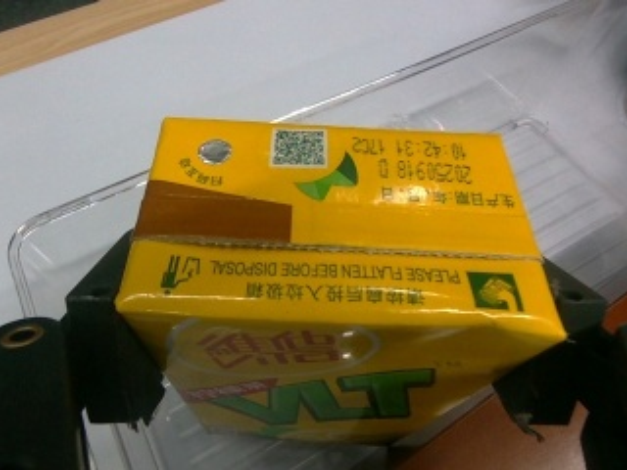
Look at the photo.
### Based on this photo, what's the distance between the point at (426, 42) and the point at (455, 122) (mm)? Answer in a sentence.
The point at (426, 42) and the point at (455, 122) sit about 71 millimetres from each other.

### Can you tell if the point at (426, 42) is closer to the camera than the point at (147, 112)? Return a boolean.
False

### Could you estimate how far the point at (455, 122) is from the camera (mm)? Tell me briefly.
The camera depth at the point at (455, 122) is 255 millimetres.

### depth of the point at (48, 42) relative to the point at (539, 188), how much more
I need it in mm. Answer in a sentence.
The front-to-back separation from the point at (539, 188) back to the point at (48, 42) is 58 millimetres.

